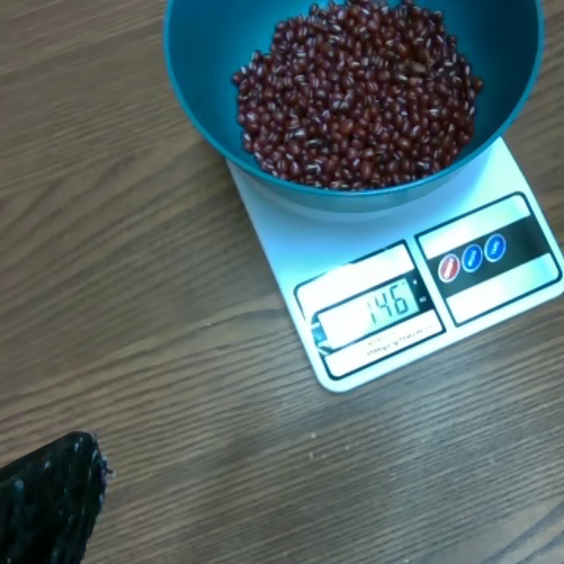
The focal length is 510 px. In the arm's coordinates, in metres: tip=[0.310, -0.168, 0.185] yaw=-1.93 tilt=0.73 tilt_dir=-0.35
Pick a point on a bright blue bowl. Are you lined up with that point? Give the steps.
Bright blue bowl: at (514, 63)
Going straight down, the gripper lands at: (353, 438)
Offset right in the picture: about 0.077 m
Offset up in the picture: about 0.173 m
Picture right, in the arm's axes = (cos(yaw), sin(yaw)) = (cos(-1.93), sin(-1.93)) = (-0.352, -0.936)
Picture up, in the arm's axes = (-sin(yaw), cos(yaw)) = (0.936, -0.352)
Move = offset right * picture right + offset up * picture up = 0.077 * (-0.352, -0.936) + 0.173 * (0.936, -0.352) = (0.135, -0.133) m
New position = tip + move = (0.310, -0.168) + (0.135, -0.133) = (0.445, -0.301) m
Distance to move = sqrt(0.135^2 + (-0.133)^2) = 0.190 m
Lined up (within 0.02 m)? 0.190 >= 0.02, so no
